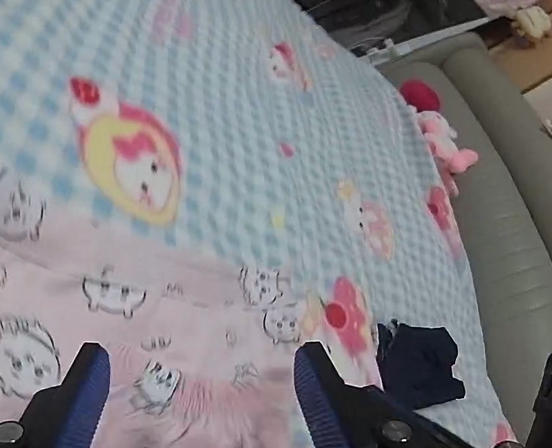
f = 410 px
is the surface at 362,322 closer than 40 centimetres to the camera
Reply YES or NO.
NO
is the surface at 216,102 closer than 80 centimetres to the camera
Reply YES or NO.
YES
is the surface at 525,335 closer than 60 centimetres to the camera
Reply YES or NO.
NO
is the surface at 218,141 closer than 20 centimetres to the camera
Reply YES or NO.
NO
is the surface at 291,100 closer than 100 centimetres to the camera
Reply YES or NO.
YES
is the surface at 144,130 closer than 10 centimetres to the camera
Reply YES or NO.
NO
